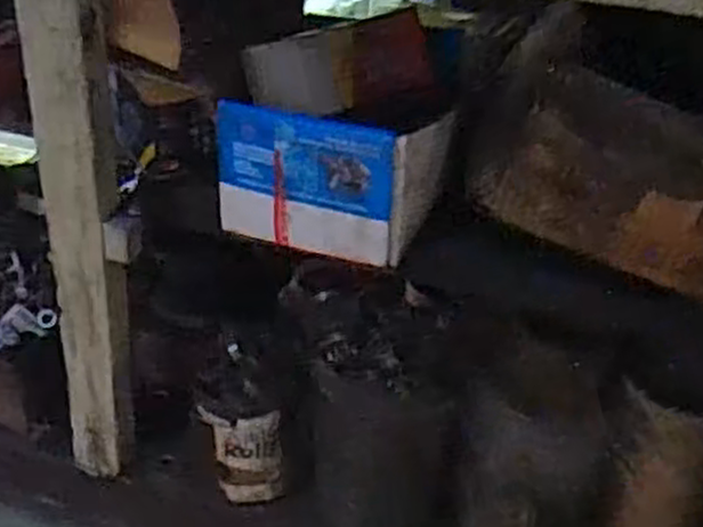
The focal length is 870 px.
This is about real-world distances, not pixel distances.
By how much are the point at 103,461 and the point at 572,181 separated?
2.088 ft

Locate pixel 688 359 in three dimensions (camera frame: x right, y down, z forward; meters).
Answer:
(0.346, 0.099, 0.908)

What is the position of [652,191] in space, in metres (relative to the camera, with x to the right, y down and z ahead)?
(0.250, -0.060, 0.733)

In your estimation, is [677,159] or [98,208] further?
[98,208]

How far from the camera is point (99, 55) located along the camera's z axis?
2.637 feet

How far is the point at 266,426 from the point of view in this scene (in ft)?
3.246

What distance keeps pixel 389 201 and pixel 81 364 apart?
0.436m

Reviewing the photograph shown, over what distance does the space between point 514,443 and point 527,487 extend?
0.053 meters

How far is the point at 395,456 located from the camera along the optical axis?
100.5 cm

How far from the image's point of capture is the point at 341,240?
2.769 ft

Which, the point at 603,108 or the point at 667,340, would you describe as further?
the point at 667,340

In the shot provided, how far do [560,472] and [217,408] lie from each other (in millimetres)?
392

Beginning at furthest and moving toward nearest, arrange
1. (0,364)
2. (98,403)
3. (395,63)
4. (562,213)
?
(0,364)
(98,403)
(395,63)
(562,213)

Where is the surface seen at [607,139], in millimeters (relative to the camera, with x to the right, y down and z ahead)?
(211, -102, 726)

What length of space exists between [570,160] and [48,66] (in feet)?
1.551

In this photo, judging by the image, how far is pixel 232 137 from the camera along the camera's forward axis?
81.8 cm

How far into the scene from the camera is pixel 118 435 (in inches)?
40.28

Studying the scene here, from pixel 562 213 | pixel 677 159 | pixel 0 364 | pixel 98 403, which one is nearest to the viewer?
pixel 677 159

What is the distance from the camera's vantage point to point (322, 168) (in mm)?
800

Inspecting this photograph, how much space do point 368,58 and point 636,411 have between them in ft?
1.541

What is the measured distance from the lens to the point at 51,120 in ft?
2.663

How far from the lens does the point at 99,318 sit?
0.948m

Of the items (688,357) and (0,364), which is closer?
(688,357)
